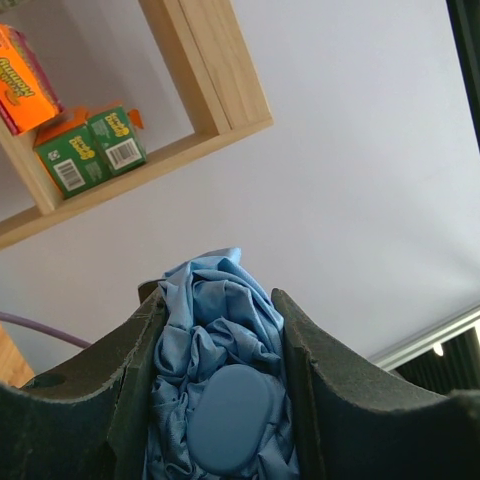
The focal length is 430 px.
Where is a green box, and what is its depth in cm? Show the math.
Position in the image: (110, 125)
Edge pixels: (99, 148), (134, 133)
Span in pixels = √((134 - 99)² + (148 - 133)²) = 38 px
Physical span ≈ 4.5 cm
Distance from the camera = focal length × physical span / span in pixels = 430 × 4.5 / 38 = 50.9 cm
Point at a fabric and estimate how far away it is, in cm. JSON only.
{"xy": [222, 330], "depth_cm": 11.0}
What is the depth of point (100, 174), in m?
0.53
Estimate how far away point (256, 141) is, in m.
0.75
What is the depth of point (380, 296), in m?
0.88
